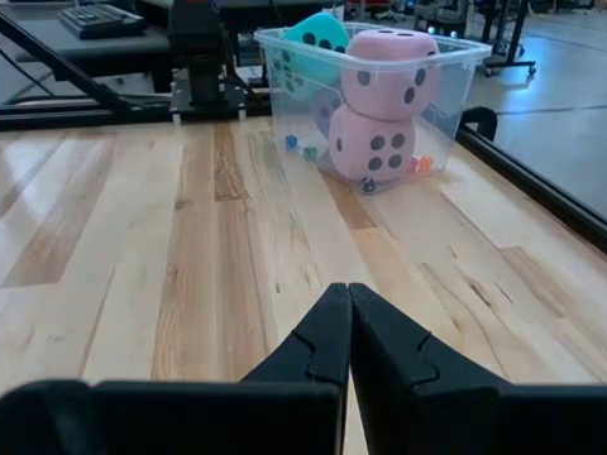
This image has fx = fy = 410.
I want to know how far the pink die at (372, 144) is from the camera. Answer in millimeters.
459 mm
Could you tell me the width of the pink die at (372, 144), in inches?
3 in
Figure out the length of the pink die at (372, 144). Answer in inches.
4 in
